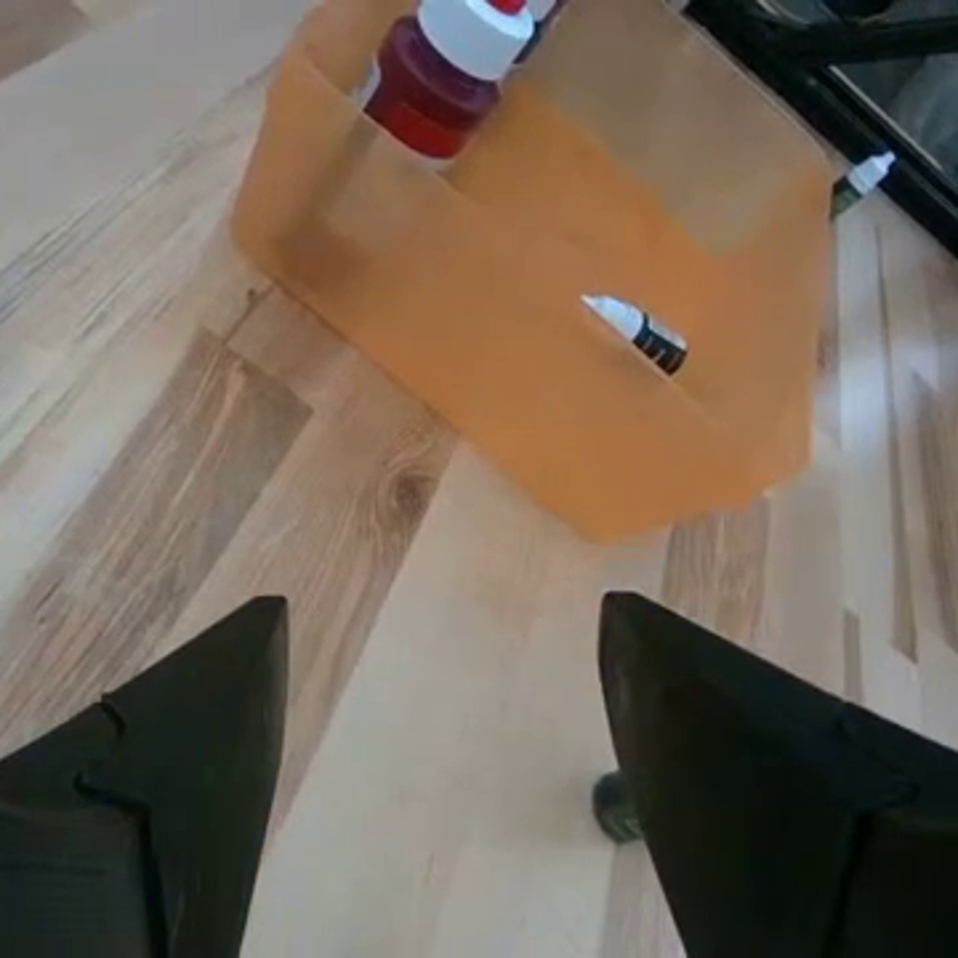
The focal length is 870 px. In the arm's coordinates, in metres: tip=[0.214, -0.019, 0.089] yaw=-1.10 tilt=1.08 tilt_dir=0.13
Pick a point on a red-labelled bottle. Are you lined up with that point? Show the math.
Red-labelled bottle: at (453, 43)
Where the gripper would land if lowered straight down: (173, 822)
Offset right in the picture ≈ 0.011 m
Offset up in the picture ≈ 0.161 m
Picture right, in the arm's axes = (cos(yaw), sin(yaw)) = (cos(-1.10), sin(-1.10)) = (0.454, -0.891)
Picture up, in the arm's axes = (-sin(yaw), cos(yaw)) = (0.891, 0.454)
Move = offset right × picture right + offset up × picture up = 0.011 × (0.454, -0.891) + 0.161 × (0.891, 0.454) = (0.148, 0.063) m
Target = tip + move = (0.214, -0.019) + (0.148, 0.063) = (0.362, 0.044) m
Distance to move = √(0.148² + 0.063²) = 0.161 m
Lined up (within 0.02 m)? 0.161 ≥ 0.02, so no
